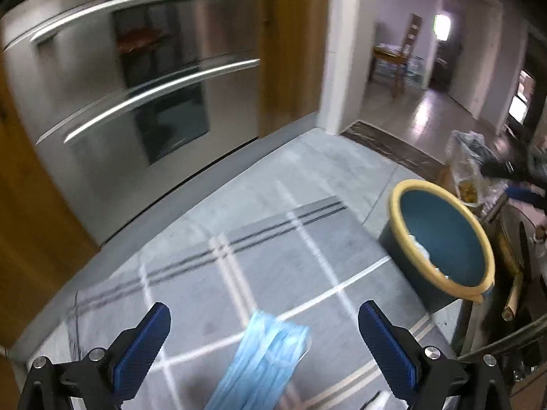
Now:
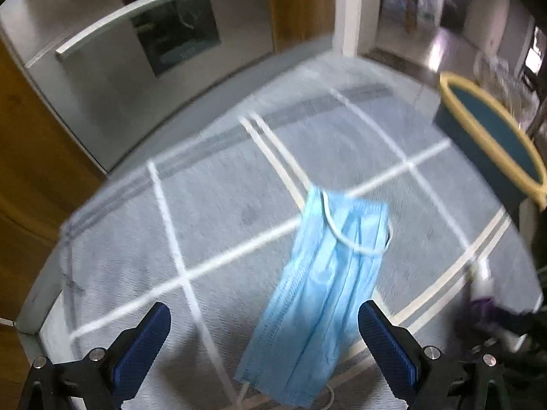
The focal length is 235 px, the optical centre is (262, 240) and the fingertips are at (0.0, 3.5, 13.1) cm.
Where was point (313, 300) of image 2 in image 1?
[244, 389]
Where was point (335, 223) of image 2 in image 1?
[266, 341]
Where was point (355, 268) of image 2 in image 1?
[275, 372]
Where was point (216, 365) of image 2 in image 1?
out of view
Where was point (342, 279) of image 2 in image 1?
[265, 378]
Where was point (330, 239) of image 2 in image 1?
[261, 351]
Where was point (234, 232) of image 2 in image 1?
[199, 338]
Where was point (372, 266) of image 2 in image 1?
[286, 372]
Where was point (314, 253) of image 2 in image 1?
[249, 360]
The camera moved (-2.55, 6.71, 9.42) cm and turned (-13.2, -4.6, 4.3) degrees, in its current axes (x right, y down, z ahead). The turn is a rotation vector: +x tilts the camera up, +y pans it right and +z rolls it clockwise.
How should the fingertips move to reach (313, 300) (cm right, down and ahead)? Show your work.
Same point in image 1: (244, 389)
Lens distortion: too large to triangulate
Depth by eye: about 16.0 cm
Right of the camera: about 3.6 cm
Down from the camera: about 4.3 cm
From the fingertips = (right, down, depth) - fingertips = (3.6, 4.3, 16.0) - (0.0, 3.5, 13.1) = (3.6, 0.8, 2.9) cm
Between the fingers? no
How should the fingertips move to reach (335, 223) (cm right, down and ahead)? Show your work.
Same point in image 1: (266, 341)
Lens distortion: too large to triangulate
Depth by eye: about 18.0 cm
Right of the camera: about 5.8 cm
Down from the camera: about -1.3 cm
From the fingertips = (right, down, depth) - fingertips = (5.8, -1.3, 18.0) - (0.0, 3.5, 13.1) = (5.8, -4.8, 4.9) cm
Between the fingers? no
